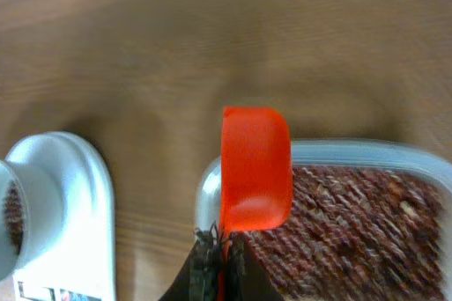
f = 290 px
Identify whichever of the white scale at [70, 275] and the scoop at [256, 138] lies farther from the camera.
white scale

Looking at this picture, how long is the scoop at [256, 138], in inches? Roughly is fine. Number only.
2

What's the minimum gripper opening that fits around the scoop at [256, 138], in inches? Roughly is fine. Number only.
1

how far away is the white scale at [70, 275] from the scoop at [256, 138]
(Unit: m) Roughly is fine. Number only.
0.31

